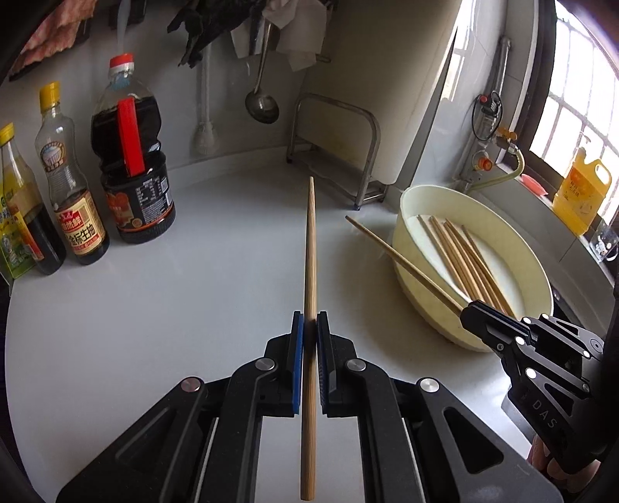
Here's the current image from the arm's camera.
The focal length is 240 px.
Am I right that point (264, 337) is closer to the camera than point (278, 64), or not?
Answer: yes
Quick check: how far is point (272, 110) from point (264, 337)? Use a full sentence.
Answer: Going straight from point (272, 110) to point (264, 337) covers 0.355m.
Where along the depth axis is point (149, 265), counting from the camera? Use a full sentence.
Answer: From the lens, point (149, 265) is about 0.258m away.
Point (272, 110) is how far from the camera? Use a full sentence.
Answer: In camera coordinates, point (272, 110) has a depth of 0.346m.
